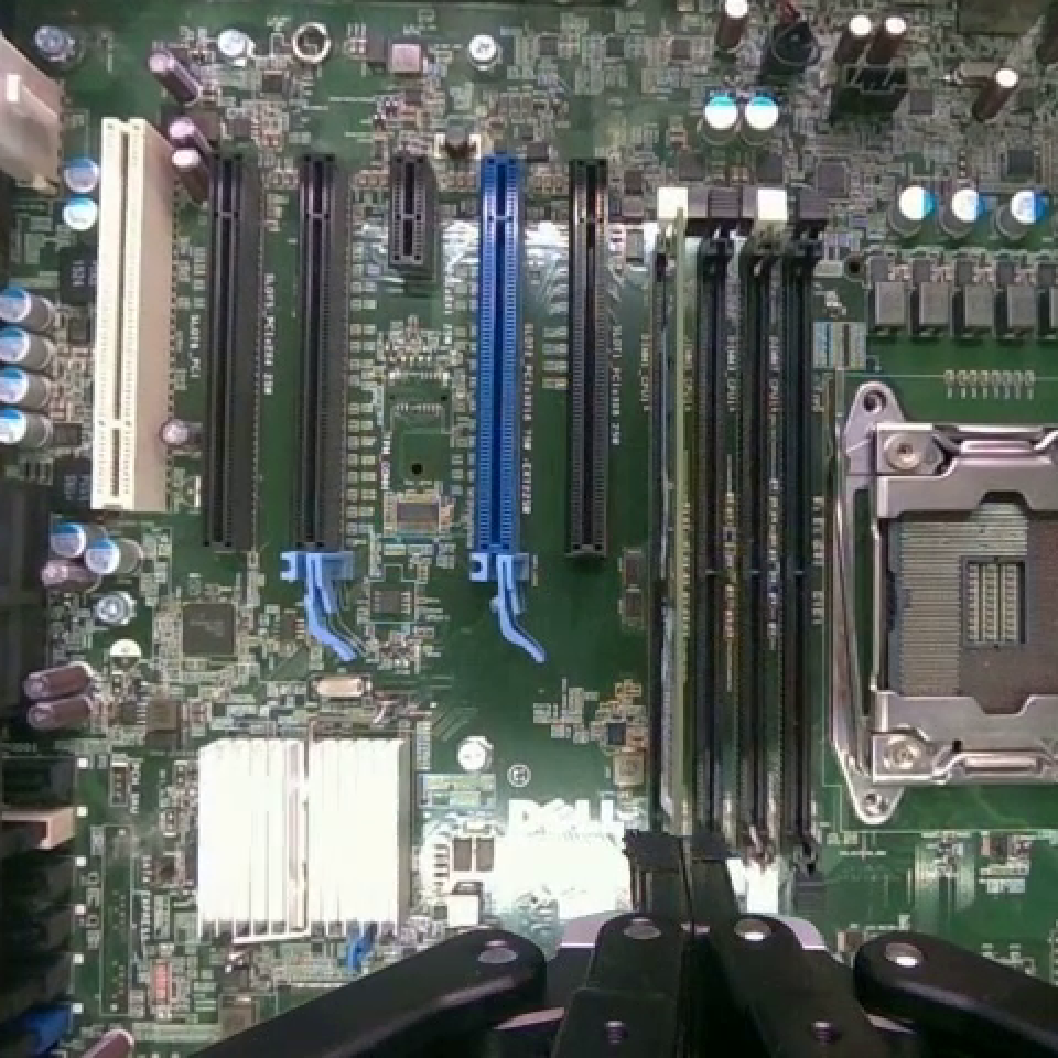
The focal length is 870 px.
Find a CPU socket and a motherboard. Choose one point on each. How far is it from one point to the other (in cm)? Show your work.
CPU socket: pixel (999, 638), depth ≈ 20.4 cm
Motherboard: pixel (763, 424), depth ≈ 20.5 cm
Gap in the image plane ≈ 7.5 cm
Depth gap = 20.5 − 20.4 = 0.1 cm
Distance = √(gap in the image plane² + depth gap²) = √(7.5² + 0.1²) = 7.5 cm
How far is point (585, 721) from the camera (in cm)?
20.3
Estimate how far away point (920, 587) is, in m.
0.203
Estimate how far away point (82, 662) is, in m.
0.199
